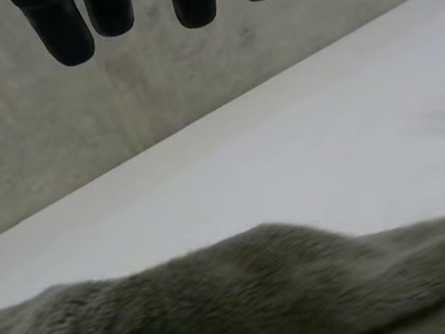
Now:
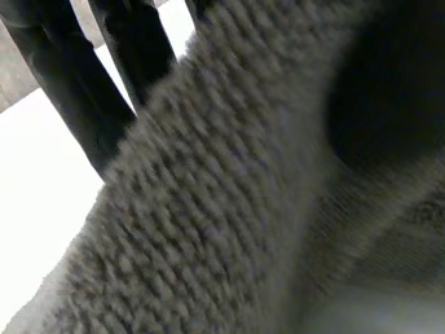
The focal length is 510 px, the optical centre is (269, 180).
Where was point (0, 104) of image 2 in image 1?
[136, 147]
